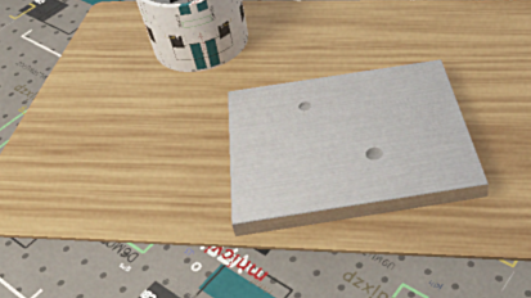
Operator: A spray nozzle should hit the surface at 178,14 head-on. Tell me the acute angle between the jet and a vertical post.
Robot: approximately 89 degrees
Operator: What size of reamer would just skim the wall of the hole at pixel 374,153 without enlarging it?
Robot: approximately 1 cm
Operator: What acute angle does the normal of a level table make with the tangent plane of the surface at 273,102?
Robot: approximately 90 degrees
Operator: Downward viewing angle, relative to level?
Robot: approximately 45 degrees
